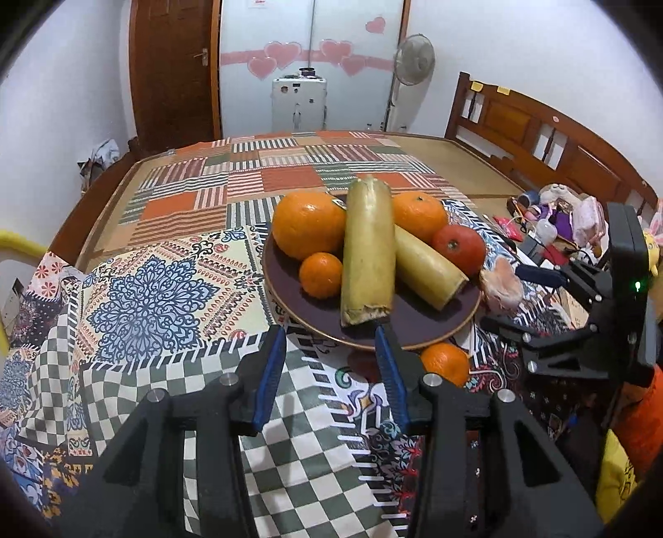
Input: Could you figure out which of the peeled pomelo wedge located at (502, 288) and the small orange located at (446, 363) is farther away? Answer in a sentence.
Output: From the camera's viewpoint, the farther of the peeled pomelo wedge located at (502, 288) and the small orange located at (446, 363) is the peeled pomelo wedge.
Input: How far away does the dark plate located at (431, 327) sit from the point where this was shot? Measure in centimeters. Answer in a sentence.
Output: The camera is separated from the dark plate located at (431, 327) by 17.1 cm.
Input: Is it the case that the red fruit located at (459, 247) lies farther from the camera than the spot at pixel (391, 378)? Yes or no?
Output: Yes
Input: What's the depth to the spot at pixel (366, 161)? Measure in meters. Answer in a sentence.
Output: The distance between the lens and the spot at pixel (366, 161) is 0.932 m.
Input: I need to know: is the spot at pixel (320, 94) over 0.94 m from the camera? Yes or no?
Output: Yes
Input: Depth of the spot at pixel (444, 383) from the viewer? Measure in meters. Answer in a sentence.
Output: The z-distance from the camera to the spot at pixel (444, 383) is 0.072 m.
